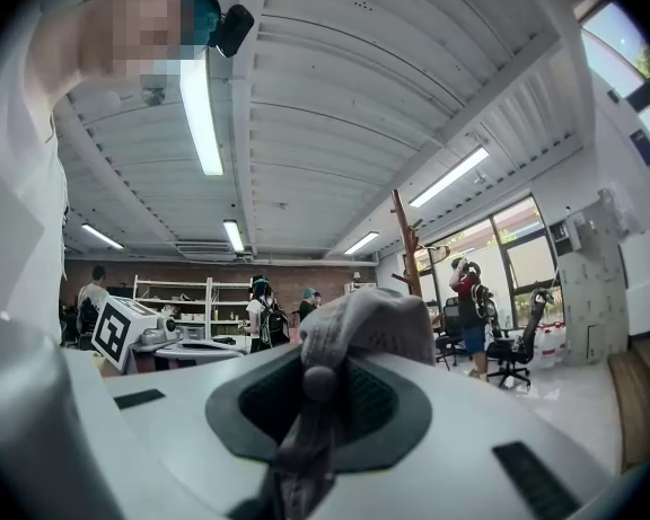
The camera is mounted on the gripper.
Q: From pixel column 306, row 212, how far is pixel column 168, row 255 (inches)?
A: 158.2
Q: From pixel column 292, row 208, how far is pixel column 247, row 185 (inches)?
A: 39.0
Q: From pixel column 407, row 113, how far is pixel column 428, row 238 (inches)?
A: 124.2
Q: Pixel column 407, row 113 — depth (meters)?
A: 1.249
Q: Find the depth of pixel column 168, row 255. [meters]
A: 3.621
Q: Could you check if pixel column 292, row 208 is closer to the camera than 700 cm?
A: yep
